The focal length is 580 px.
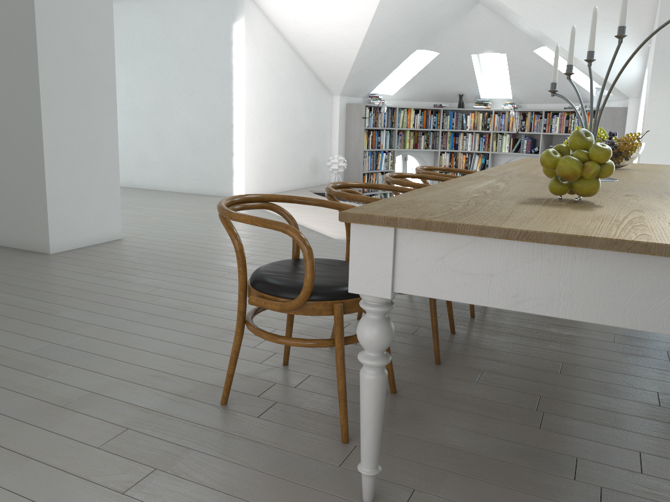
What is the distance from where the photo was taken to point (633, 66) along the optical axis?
7124 mm

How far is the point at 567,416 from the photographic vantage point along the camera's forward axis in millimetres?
2081

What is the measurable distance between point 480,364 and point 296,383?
0.82 m

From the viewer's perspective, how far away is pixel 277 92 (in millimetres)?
8121

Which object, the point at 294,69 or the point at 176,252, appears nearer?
the point at 176,252

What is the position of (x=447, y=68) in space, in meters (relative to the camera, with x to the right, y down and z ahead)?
(1.98, -2.88, 10.15)

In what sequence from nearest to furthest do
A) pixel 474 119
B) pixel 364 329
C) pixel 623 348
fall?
1. pixel 364 329
2. pixel 623 348
3. pixel 474 119

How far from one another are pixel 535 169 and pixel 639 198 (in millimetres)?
1238

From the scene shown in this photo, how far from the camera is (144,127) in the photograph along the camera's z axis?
8206mm

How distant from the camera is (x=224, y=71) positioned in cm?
750

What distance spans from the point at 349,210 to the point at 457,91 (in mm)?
9946

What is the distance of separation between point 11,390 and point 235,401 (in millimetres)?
835

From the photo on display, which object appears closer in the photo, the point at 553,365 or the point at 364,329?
the point at 364,329

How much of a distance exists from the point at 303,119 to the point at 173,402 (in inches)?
284

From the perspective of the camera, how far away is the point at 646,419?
2.07 metres

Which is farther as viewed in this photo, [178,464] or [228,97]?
[228,97]

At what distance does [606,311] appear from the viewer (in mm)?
1201

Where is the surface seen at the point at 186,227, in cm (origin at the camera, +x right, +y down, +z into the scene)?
(-140, -6, 547)

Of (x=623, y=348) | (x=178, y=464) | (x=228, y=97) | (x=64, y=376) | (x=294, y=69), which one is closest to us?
(x=178, y=464)

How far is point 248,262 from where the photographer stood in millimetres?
4202

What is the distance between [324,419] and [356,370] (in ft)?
1.43

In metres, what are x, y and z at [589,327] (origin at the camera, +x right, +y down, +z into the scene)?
(1.33, 0.49, 3.02)

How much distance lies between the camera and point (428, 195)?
5.80 ft
